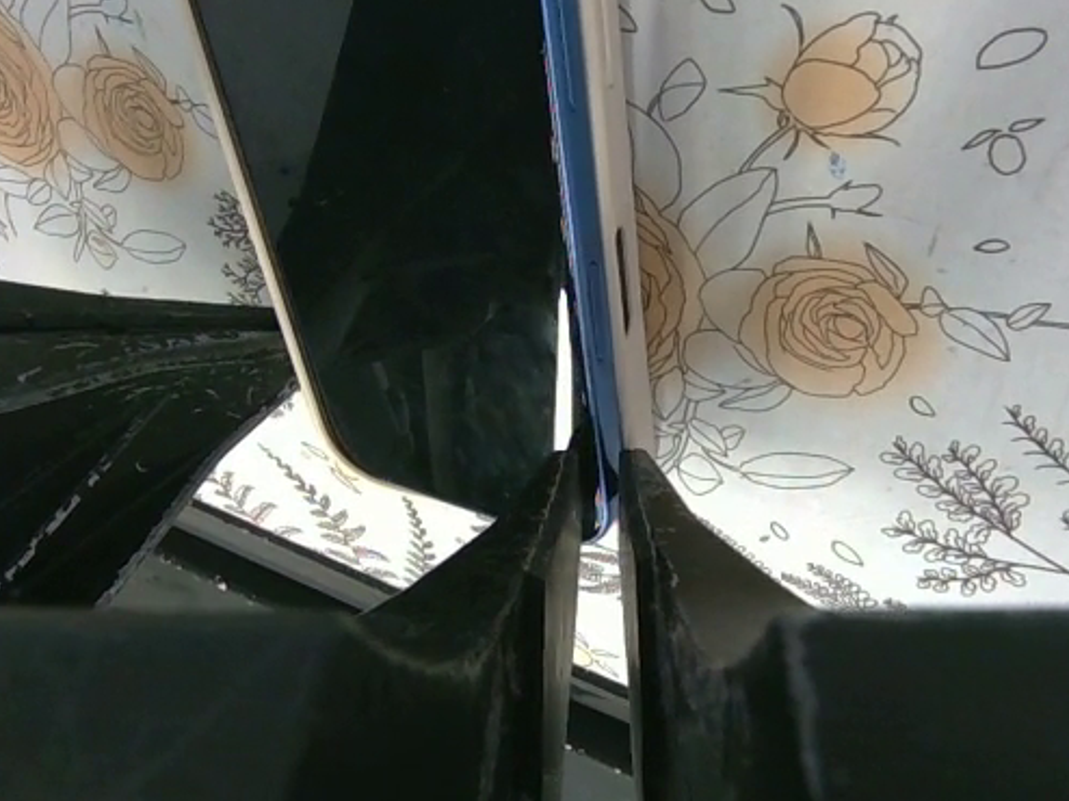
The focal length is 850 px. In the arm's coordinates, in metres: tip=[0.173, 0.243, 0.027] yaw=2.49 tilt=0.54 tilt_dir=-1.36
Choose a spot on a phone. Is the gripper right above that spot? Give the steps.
Phone: at (366, 7)
Where the gripper would land: (597, 469)
Gap right in the image ≈ -0.036 m
Gap up in the image ≈ 0.076 m
Image right, in the arm's axes = (cos(yaw), sin(yaw)) = (cos(2.49), sin(2.49)) = (-0.795, 0.606)
Image up, in the arm's axes = (-sin(yaw), cos(yaw)) = (-0.606, -0.795)
Move = gap right × image right + gap up × image up = -0.036 × (-0.795, 0.606) + 0.076 × (-0.606, -0.795) = (-0.017, -0.082) m
Target = tip + move = (0.173, 0.243) + (-0.017, -0.082) = (0.156, 0.161) m
Distance to move = √((-0.017)² + (-0.082)²) = 0.084 m
Lined up (within 0.02 m)? 0.084 ≥ 0.02, so no
